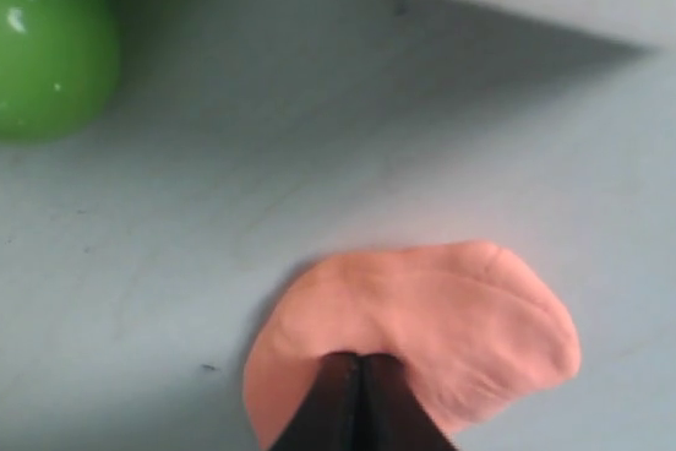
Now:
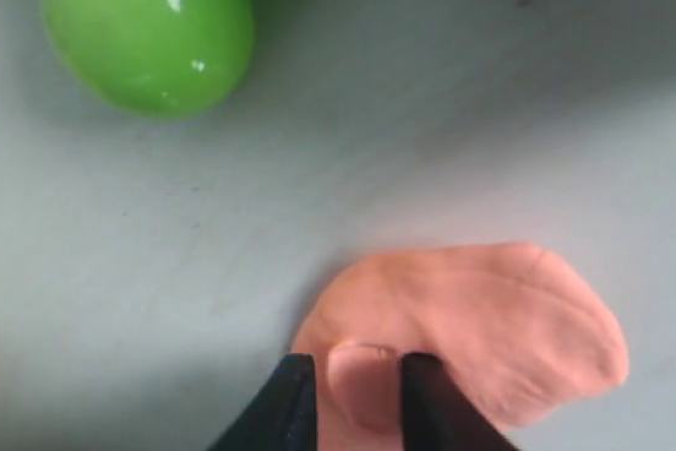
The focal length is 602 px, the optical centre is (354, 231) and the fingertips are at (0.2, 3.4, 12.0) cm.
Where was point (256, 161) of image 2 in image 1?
[144, 180]
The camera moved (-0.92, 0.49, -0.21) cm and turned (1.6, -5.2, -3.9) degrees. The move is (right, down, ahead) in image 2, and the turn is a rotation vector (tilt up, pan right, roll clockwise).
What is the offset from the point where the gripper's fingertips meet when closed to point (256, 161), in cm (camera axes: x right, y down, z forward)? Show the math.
In image 1: (144, 180)
Lens distortion: small
With the camera's turn undone = (144, 180) rotated by (-1.6, 5.2, 3.9) degrees = (207, 186)
Parallax in x = 207 - 256 = -49 px
Pixels from centre = 207 - 354 = -147 px
Depth = (focal length · move right - pixels from centre · move ahead) / parallax = (602 · (-0.92) - (-147) · (-0.21)) / (-49) = (-553.84 - 30.87) / (-49) = -584.71 / (-49) = 11.9 cm
Right of the camera = (x - centre x) · depth / focal length = (256 - 354) · 11.9 / 602 = -1.9 cm
Down from the camera = (y - centre y) · depth / focal length = (161 - 231) · 11.9 / 602 = -1.4 cm
Offset = (right, down, depth) - fingertips = (-1.9, -1.4, 11.9) - (0.2, 3.4, 12.0) = (-2.1, -4.8, -0.1) cm
Is that point where the fingertips would close? no
